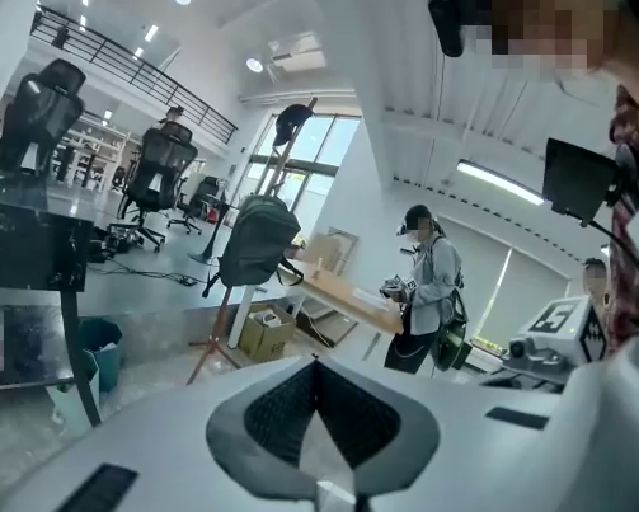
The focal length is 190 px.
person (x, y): [427, 290]
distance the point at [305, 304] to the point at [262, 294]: 0.72 m
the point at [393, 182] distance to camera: 3.82 m
